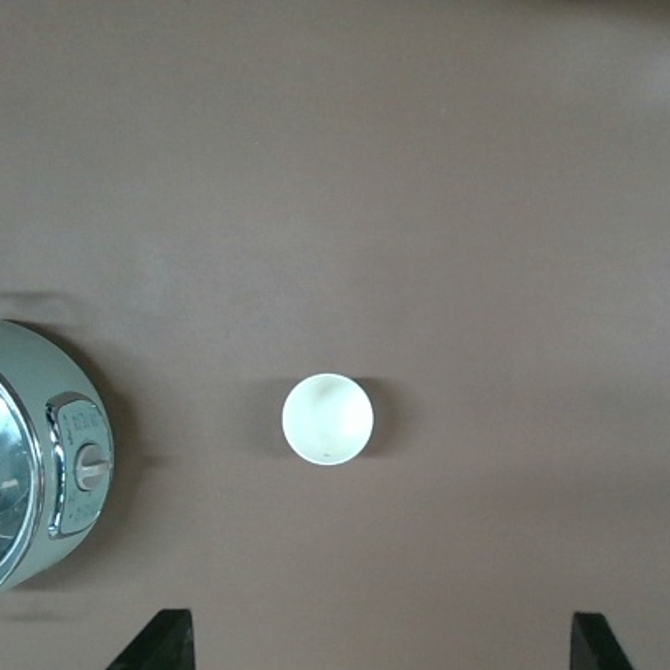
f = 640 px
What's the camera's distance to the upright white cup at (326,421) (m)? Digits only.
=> 0.546
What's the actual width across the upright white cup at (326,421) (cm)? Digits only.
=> 7.7
